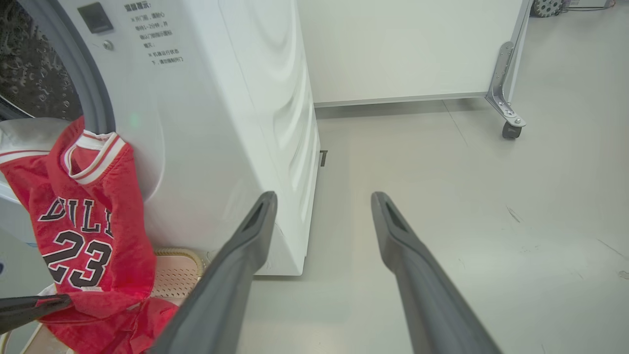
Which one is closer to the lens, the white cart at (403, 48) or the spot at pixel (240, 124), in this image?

The spot at pixel (240, 124)

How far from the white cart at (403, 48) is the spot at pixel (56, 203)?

~0.807 metres

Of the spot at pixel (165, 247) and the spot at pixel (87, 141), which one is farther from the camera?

The spot at pixel (165, 247)

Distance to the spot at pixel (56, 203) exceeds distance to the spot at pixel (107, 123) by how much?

~0.063 metres

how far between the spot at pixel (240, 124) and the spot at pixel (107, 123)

~0.144 metres

